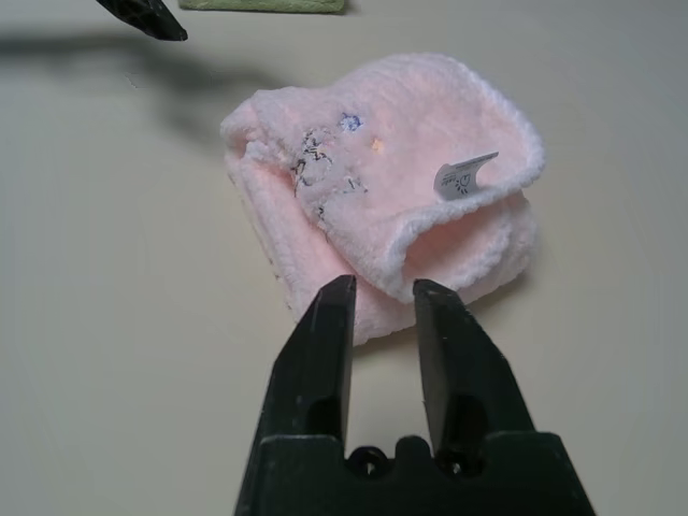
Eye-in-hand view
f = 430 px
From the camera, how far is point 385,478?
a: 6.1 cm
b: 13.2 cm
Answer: a
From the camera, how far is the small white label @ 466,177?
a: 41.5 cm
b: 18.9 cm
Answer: b
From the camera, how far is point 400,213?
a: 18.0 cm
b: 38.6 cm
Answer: a
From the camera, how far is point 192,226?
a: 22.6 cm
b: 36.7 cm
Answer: a
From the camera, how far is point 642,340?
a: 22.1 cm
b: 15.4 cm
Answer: a
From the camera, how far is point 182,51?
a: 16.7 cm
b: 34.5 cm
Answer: b
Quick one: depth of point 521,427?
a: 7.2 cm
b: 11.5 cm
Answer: a
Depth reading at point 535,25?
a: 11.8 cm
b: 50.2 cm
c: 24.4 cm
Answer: b
